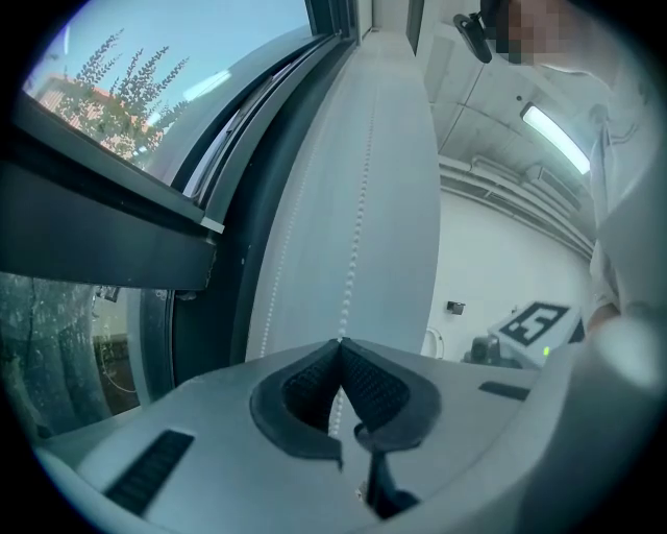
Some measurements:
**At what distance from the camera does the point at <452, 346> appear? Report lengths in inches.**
57.3 inches

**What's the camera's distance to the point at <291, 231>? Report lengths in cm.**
20.8 centimetres

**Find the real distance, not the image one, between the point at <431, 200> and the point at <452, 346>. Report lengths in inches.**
80.8 inches

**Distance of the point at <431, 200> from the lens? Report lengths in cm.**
18.6 centimetres

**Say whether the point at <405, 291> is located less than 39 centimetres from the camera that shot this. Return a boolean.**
True

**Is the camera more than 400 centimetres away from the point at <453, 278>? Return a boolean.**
False

